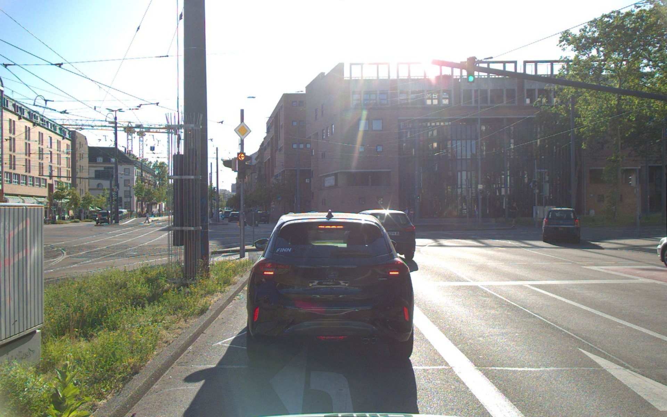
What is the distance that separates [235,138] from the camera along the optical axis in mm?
17906

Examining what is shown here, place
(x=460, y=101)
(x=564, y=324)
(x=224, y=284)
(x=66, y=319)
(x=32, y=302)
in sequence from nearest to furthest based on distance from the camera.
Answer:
(x=32, y=302), (x=66, y=319), (x=564, y=324), (x=224, y=284), (x=460, y=101)

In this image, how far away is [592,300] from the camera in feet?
31.3

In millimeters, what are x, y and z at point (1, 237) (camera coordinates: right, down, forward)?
(-2660, 243, 4419)

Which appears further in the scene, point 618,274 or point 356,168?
point 356,168

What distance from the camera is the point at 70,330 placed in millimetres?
6754

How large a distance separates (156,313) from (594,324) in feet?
19.1

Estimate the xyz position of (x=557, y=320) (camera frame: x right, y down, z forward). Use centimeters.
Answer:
(307, 154, 788)

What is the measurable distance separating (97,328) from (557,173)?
73.4m

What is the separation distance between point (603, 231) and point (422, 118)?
139 feet

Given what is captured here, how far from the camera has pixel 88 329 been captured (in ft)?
21.8

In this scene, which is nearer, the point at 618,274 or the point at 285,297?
the point at 285,297

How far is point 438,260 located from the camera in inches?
671

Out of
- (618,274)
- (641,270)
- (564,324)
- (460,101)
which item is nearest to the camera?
(564,324)

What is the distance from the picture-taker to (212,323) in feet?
23.8

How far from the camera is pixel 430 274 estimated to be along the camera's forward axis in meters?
13.3

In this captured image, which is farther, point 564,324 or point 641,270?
point 641,270

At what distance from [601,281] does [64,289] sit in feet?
36.2

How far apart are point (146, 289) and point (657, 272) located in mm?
11904

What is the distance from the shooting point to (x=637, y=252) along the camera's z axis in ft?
67.7

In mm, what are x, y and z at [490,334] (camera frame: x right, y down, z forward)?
(1862, 1519, 6914)

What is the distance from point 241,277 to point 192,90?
12.3 feet

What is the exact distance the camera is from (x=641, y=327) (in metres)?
7.39
